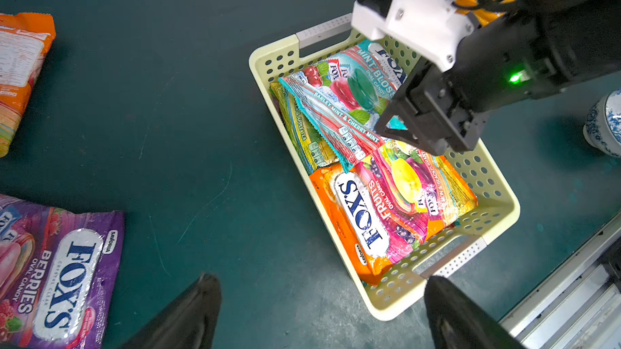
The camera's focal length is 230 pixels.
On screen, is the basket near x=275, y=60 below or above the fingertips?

The basket near x=275, y=60 appears above the fingertips in the image.

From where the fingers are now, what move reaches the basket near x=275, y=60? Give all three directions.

Travel 5.7cm left, 6.4cm up and 23.2cm forward.

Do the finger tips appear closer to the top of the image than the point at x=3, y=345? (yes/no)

Yes.

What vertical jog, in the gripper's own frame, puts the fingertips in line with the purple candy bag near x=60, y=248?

It's 9.1cm down in the gripper's frame.

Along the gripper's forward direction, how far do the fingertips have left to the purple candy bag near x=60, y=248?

Approx. 10.5cm.

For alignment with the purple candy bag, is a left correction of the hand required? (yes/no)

yes

